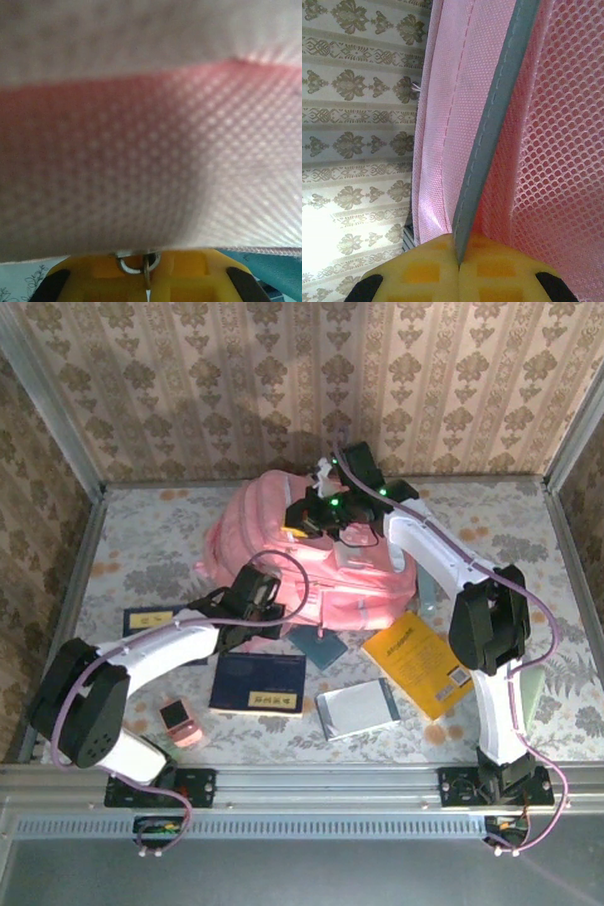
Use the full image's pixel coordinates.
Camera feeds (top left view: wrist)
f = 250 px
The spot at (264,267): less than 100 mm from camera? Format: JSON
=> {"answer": false}
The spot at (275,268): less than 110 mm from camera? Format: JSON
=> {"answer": false}
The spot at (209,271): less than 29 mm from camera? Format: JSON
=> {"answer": false}
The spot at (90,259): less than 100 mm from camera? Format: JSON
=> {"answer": true}
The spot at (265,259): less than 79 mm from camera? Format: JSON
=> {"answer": false}
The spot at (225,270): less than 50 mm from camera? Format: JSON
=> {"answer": false}
